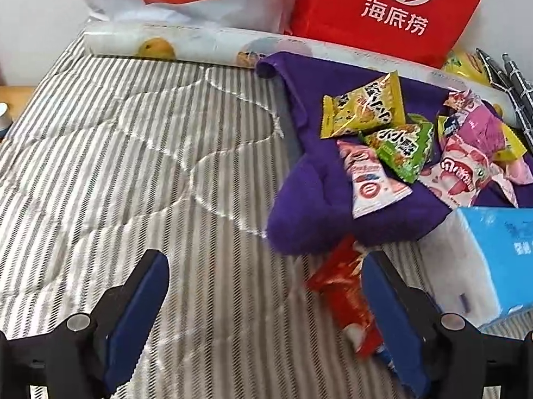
**Moving the green packet at (402, 147) horizontally to reach the purple towel at (312, 214): right or left?**
left

**Answer up or down. In the frame, which way is the purple towel at (312, 214) from the red snack packet at (336, 280)?**
up

**Would you say the yellow packet at (375, 106) is narrower than 27 mm? Answer yes or no.**
No

